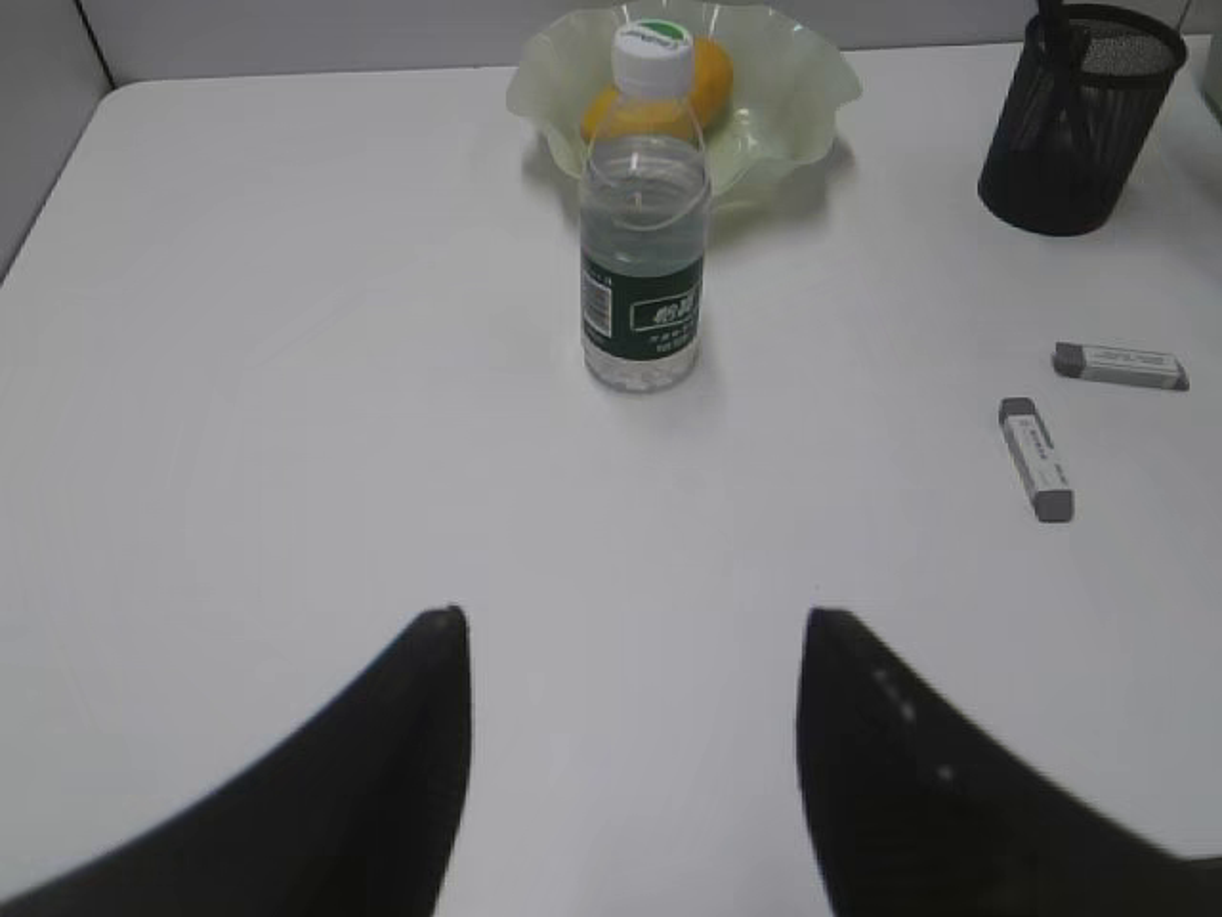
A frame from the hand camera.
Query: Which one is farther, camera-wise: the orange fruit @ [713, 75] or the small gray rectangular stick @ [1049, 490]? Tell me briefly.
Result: The orange fruit is deeper.
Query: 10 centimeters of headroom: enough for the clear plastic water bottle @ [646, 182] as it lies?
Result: No
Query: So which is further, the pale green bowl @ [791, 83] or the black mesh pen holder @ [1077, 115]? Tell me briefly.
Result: The farther one is the pale green bowl.
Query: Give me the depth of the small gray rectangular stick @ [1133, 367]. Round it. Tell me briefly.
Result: It's about 47 centimeters away.
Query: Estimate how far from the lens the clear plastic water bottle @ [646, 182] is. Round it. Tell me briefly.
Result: Close to 40 centimeters.
